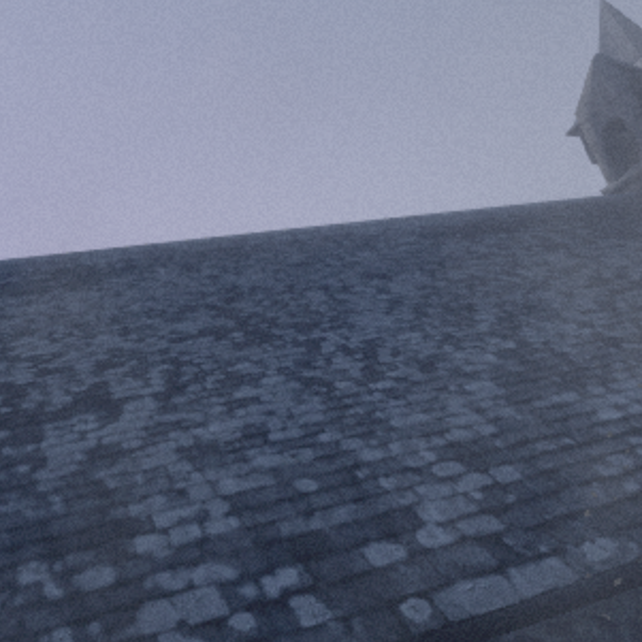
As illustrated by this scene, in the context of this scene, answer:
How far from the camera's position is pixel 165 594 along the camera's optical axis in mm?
5302

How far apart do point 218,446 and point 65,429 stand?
5.58ft

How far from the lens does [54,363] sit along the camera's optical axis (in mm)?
8458

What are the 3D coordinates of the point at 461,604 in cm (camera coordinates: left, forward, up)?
(-102, 563, -218)

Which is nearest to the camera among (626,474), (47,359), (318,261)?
(626,474)

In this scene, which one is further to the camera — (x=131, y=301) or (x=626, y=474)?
(x=131, y=301)

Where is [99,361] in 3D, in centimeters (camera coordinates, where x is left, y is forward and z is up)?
(294, 859, -54)

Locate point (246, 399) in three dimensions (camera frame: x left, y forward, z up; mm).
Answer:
(924, 7967, -924)

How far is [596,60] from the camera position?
19.7 m

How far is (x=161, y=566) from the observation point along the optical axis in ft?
18.2

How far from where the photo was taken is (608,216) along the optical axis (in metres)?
16.4

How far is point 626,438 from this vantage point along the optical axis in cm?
811

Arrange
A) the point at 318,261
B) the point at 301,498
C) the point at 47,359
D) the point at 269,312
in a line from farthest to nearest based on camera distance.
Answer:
the point at 318,261 → the point at 269,312 → the point at 47,359 → the point at 301,498

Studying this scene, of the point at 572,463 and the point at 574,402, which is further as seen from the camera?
the point at 574,402

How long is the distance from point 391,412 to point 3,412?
14.5 ft

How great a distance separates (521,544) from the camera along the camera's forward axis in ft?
20.9

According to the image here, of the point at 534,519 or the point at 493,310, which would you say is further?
the point at 493,310

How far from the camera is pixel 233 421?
752cm

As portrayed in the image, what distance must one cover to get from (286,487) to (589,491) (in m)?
2.90

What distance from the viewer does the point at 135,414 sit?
24.6ft

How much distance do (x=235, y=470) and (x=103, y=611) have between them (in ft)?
6.61

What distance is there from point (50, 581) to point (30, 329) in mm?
5019

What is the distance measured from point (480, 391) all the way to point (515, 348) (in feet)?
4.62
